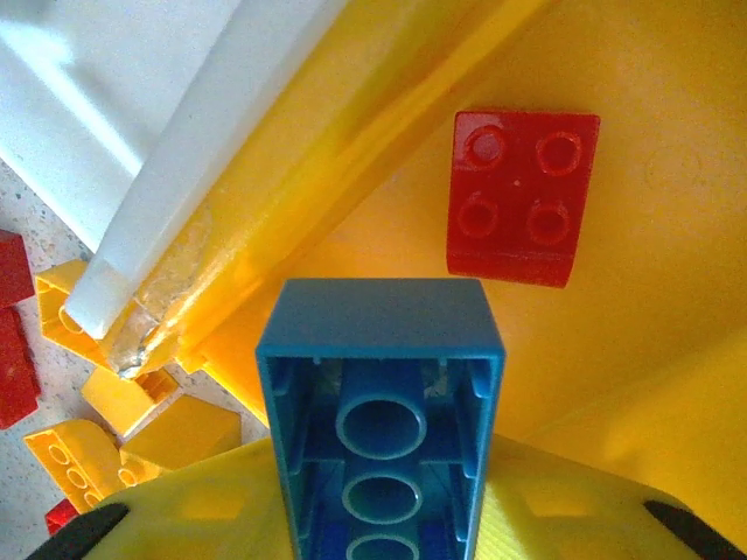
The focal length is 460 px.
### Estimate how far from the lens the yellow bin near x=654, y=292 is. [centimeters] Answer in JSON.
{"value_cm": 12.5}

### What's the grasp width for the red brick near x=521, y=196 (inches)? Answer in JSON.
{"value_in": 1.2}

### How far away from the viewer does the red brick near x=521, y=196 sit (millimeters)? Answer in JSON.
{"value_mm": 108}

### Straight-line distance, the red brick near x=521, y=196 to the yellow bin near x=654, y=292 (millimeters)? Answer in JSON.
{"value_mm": 51}

